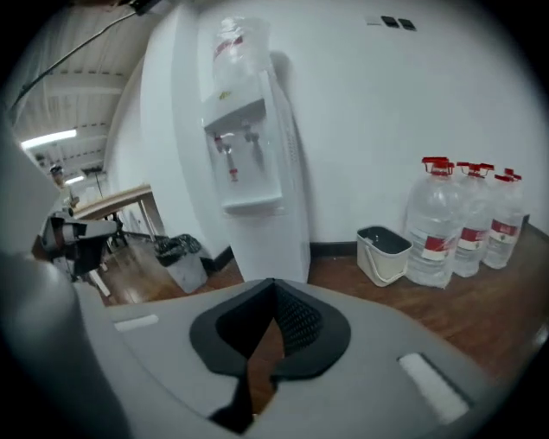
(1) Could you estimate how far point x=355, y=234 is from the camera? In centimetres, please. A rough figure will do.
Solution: 69
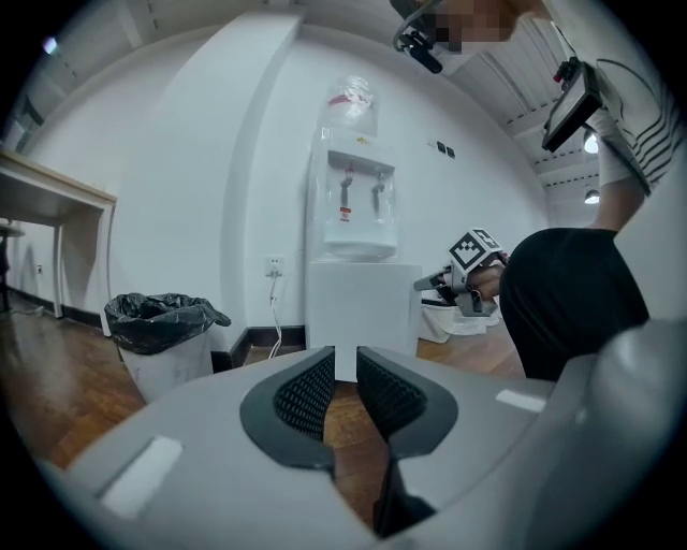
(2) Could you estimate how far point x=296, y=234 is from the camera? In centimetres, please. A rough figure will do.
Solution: 72
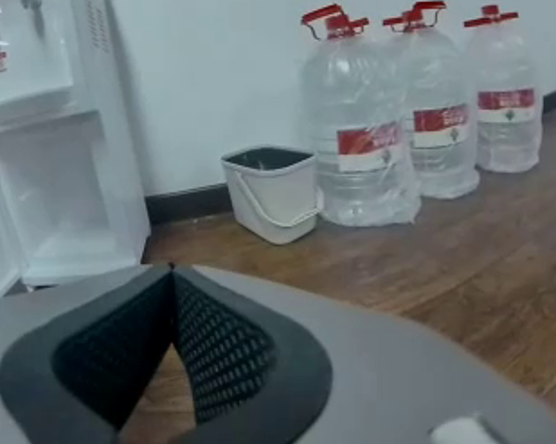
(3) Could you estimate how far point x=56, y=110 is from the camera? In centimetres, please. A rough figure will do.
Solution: 35
